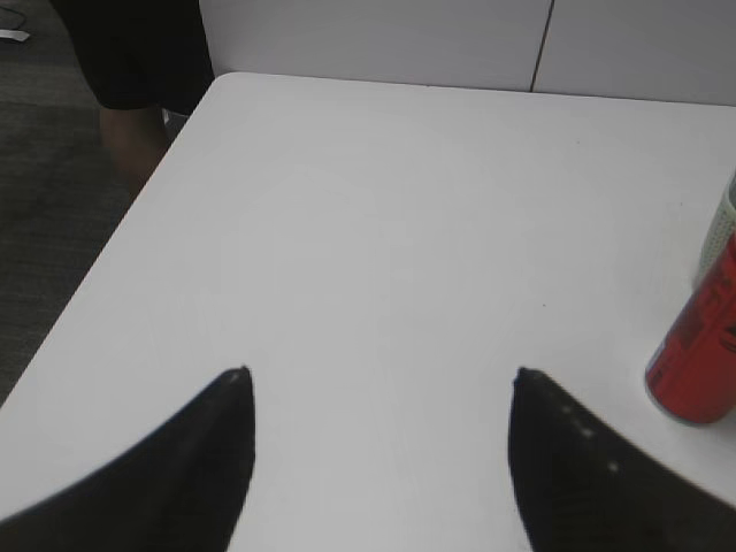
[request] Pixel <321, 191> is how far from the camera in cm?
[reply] 56.0 cm
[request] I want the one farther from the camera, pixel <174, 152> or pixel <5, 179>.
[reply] pixel <5, 179>
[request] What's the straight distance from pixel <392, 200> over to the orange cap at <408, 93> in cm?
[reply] I can't see the orange cap here.
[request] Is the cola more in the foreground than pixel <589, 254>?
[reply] yes
